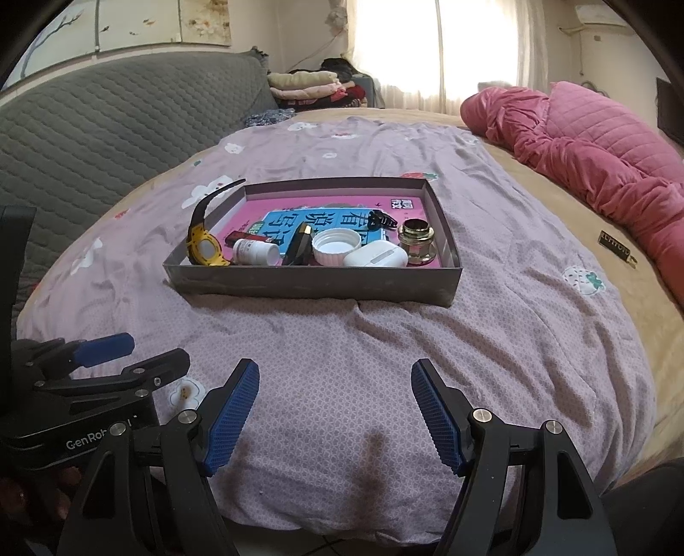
sensor-to-black hair clip @ (x=380, y=220) distance:
0.306 m
the white earbud case @ (x=376, y=255)-point (x=270, y=389) closer to camera:
point (x=270, y=389)
Euclidean point (x=385, y=258)–the yellow watch @ (x=206, y=247):
0.193 m
measured depth of point (x=535, y=181):
0.488 m
